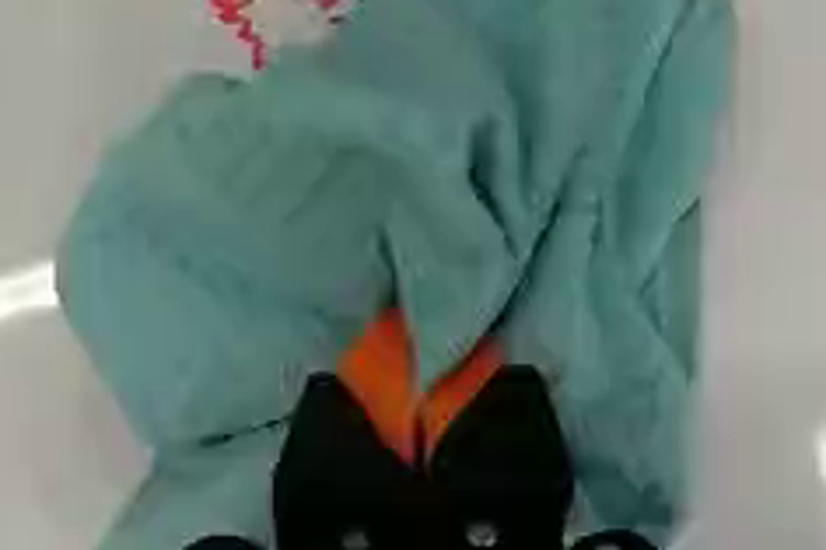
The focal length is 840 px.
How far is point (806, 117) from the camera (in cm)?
23.4
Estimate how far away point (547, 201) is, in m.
0.203
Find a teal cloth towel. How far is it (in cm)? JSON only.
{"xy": [481, 159], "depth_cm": 20.8}
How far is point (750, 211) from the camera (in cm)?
23.0
